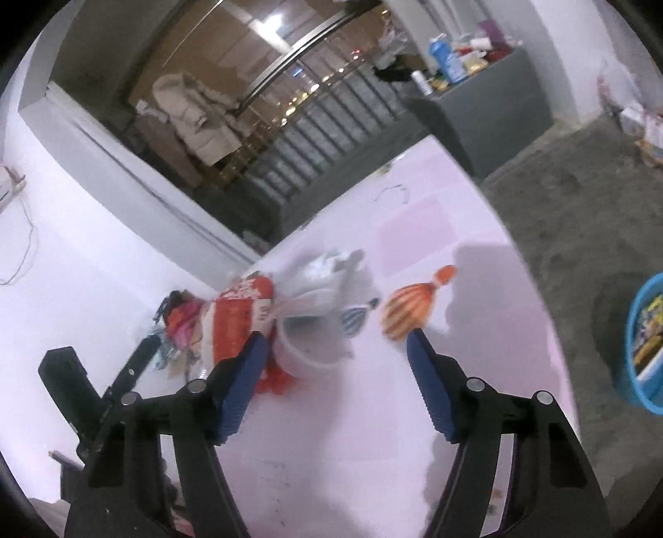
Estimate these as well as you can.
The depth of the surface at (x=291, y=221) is 7.3 ft.
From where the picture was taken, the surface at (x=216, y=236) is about 4.8 ft away.
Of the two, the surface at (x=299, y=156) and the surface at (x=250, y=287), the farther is the surface at (x=299, y=156).
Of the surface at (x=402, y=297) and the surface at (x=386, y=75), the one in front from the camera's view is the surface at (x=402, y=297).
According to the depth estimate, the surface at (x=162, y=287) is 4.3 ft from the camera.
